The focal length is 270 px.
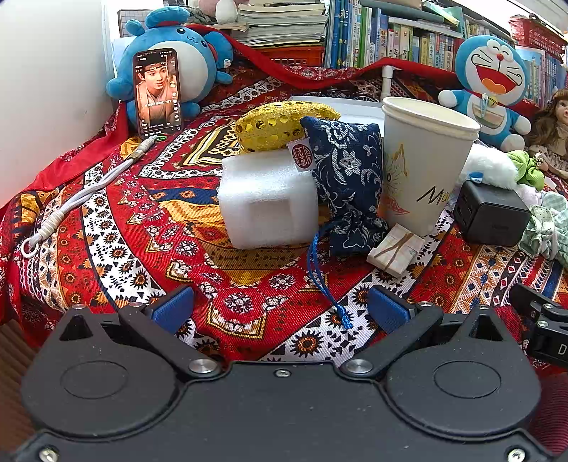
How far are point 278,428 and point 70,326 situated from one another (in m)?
0.08

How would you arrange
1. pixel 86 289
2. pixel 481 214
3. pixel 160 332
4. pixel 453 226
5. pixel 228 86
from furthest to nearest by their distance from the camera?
pixel 228 86
pixel 453 226
pixel 481 214
pixel 86 289
pixel 160 332

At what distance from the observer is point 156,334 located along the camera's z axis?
71mm

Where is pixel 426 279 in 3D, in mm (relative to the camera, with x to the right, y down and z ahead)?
(96, 33, 159)

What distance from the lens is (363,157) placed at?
0.556ft

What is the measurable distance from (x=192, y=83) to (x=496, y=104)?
1.982ft

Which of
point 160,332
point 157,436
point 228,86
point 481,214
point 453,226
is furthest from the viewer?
point 228,86

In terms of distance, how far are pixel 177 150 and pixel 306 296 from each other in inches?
10.89

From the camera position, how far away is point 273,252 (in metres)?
0.18

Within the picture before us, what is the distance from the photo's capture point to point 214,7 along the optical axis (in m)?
0.43

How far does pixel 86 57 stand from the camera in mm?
284

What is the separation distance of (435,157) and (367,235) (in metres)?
0.07

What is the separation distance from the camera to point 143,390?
0.05m

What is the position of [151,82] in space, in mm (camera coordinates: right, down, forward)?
(-223, -248, 356)

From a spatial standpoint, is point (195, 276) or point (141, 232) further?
point (141, 232)

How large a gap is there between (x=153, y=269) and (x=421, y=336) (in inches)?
6.46

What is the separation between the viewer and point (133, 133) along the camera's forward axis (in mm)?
396

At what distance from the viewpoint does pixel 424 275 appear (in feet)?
0.53

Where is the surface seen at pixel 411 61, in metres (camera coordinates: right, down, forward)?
(0.289, -0.379, 0.458)

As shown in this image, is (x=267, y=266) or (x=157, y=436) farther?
(x=267, y=266)

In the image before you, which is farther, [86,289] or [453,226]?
[453,226]

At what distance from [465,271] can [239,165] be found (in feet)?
0.60

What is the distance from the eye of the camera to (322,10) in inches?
16.45
